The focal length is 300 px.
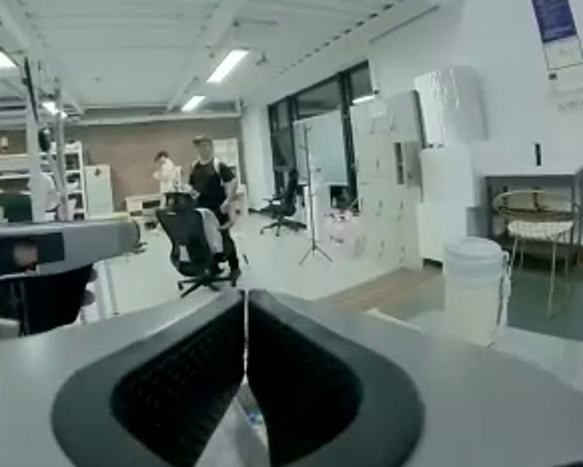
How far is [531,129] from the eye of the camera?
2020mm

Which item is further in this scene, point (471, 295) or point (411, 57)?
point (411, 57)

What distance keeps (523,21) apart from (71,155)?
20.481 ft

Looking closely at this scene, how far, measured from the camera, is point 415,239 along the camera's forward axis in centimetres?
289.5

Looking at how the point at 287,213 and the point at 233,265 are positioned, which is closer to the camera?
the point at 233,265

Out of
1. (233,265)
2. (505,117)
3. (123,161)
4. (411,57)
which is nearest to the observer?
(505,117)

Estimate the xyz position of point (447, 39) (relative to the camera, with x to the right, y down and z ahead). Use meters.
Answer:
(1.550, -1.718, 2.329)

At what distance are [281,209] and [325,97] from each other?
200.5cm

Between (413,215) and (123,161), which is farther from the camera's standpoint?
(123,161)

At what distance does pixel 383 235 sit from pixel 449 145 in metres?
1.223

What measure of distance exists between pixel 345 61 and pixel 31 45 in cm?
369.0

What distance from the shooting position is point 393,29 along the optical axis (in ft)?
9.108

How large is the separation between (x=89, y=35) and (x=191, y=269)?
2607 millimetres

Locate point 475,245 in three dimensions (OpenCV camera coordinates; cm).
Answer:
(27.1, 2.9, 43.0)

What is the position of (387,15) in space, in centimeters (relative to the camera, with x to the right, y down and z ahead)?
(114.2, -230.0, 269.5)

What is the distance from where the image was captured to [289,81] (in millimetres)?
4410

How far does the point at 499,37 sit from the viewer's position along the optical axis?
193.9cm

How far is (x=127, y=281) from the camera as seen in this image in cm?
345.3

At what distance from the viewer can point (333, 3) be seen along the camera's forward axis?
2449 millimetres

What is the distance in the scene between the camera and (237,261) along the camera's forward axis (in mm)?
3497

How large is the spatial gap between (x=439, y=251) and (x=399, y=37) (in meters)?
2.239

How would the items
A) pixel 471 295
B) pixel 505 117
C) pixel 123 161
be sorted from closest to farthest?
pixel 471 295 < pixel 505 117 < pixel 123 161

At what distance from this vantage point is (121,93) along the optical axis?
3873mm
